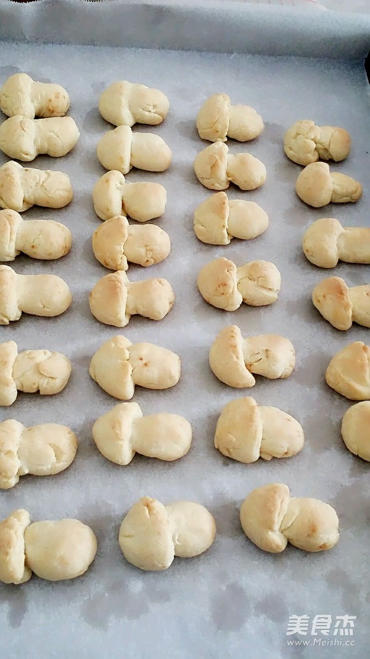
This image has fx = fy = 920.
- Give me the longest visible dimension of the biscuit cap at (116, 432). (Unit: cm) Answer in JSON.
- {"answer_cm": 2.7}
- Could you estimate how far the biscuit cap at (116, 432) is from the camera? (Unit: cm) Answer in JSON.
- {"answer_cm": 41.1}
